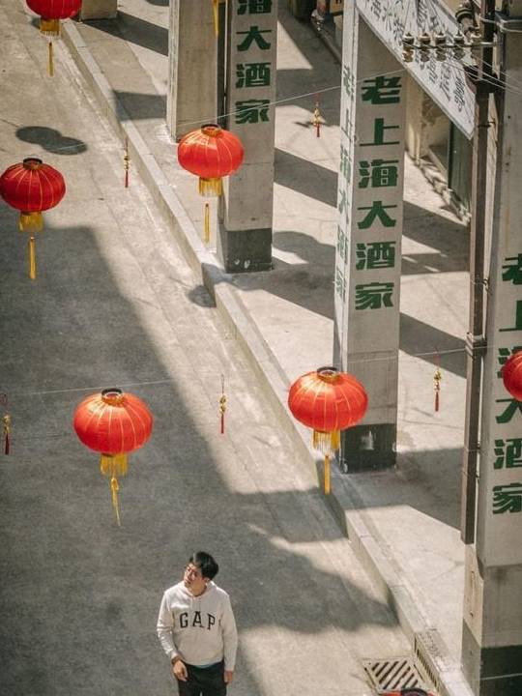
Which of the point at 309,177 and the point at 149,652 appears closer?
the point at 149,652

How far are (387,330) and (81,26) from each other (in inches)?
653

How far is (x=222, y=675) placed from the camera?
19031 millimetres

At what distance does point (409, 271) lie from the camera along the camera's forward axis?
100 feet

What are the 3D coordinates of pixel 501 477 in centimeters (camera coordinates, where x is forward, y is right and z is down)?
(1994, 241, 130)

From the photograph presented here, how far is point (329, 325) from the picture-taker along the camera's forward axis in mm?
28766

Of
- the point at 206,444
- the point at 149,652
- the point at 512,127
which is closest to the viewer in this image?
the point at 512,127

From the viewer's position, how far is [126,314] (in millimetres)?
29641

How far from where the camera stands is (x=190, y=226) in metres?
31.8

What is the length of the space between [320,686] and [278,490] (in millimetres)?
4195

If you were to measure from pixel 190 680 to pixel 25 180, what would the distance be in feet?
31.9

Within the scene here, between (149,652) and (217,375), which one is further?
(217,375)

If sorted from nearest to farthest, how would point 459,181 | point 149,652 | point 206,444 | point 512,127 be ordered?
point 512,127
point 149,652
point 206,444
point 459,181

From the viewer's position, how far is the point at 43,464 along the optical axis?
25.5 metres

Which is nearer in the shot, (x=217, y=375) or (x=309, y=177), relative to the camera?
(x=217, y=375)

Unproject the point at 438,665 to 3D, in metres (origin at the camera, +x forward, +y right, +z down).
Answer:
(21.42, 1.91, 3.43)

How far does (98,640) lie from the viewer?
72.8 ft

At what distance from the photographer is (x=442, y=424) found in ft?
86.0

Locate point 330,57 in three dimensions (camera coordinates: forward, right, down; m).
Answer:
(38.31, 1.33, -5.61)

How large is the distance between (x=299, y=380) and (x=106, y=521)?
349cm

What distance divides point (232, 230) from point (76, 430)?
28.3 ft

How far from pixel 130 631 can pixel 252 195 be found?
9.79 m

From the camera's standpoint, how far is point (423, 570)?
75.9ft
